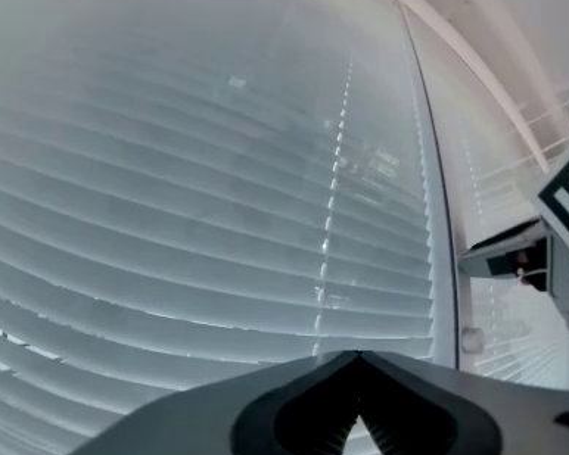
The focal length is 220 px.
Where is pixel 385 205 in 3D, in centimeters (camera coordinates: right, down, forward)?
(11.7, -2.7, 24.1)

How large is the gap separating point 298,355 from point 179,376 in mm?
89

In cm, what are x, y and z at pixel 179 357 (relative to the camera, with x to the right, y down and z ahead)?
(-7.7, 8.6, 14.1)

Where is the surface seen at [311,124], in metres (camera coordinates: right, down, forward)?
(0.026, -0.117, 0.242)

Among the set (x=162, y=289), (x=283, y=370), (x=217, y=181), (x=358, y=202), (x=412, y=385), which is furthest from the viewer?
(x=358, y=202)

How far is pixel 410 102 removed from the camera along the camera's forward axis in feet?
1.122

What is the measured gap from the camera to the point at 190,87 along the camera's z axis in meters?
0.207

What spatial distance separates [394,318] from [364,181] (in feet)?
0.517

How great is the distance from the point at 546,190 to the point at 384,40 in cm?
52.8

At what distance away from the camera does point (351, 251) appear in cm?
20.9

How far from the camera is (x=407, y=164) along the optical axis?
0.281 metres

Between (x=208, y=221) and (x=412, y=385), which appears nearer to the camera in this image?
(x=412, y=385)

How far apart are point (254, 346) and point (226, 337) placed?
0.070 ft

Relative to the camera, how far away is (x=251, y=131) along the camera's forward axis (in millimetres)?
214

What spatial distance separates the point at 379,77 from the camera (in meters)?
0.332

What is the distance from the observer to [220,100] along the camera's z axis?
0.213 meters

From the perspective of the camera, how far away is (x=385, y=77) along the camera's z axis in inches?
13.34

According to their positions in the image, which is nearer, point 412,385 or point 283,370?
point 412,385

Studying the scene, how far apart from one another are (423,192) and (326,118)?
0.171m

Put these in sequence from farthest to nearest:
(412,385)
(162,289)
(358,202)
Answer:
1. (358,202)
2. (162,289)
3. (412,385)

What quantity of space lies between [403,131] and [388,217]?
169mm

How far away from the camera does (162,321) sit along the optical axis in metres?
0.146

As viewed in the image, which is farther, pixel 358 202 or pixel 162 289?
pixel 358 202
